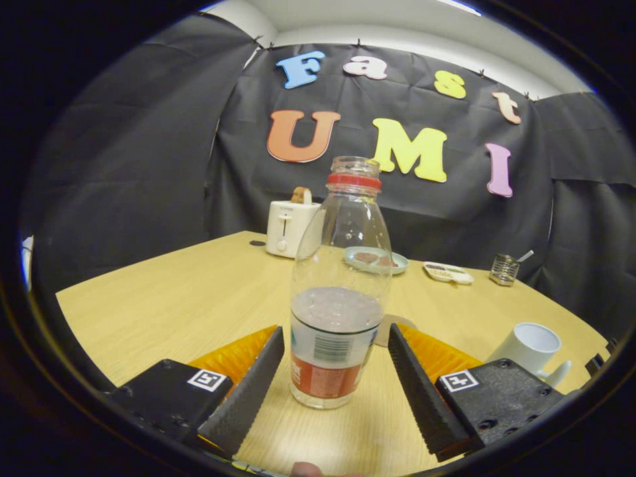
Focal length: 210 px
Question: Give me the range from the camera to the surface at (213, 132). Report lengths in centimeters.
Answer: About 79.1 centimeters from the camera.

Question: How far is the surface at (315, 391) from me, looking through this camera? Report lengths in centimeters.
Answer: About 11.8 centimeters from the camera.

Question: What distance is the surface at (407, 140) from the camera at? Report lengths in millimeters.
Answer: It's 770 millimeters away.

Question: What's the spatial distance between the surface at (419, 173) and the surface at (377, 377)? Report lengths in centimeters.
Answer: Around 85.1 centimeters.

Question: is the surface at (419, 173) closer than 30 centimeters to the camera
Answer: No

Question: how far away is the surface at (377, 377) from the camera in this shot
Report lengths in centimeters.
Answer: I'd estimate 17.3 centimeters.

